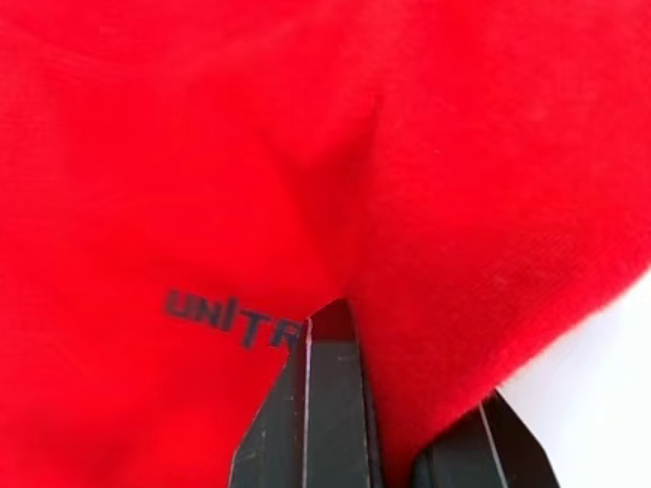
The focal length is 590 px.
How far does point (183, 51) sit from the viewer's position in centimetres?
10.8

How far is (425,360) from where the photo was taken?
0.211ft

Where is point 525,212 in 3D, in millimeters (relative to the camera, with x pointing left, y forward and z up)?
(-23, 66, 4)

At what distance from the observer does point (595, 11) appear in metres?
0.071

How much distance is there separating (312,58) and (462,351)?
5.4 cm

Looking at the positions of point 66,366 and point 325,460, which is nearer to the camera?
point 325,460

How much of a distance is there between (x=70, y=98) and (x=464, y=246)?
3.51 inches

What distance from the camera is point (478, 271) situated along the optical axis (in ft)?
0.213

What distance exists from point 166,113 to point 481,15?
59mm

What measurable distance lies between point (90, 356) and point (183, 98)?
5.5 cm

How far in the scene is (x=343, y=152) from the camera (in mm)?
88

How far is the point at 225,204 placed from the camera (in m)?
0.105

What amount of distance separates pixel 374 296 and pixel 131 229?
6.1cm

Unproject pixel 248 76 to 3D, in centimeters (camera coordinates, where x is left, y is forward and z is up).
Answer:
(1.3, 10.1, 2.9)

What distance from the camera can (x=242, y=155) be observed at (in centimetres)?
10.3

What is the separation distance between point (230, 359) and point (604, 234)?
69 millimetres

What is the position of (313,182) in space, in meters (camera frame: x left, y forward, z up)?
(0.002, 0.094, 0.010)

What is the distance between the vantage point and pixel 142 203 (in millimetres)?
111

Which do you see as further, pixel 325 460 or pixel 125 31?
pixel 125 31

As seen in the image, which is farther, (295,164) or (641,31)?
(295,164)

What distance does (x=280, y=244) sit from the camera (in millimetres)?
101
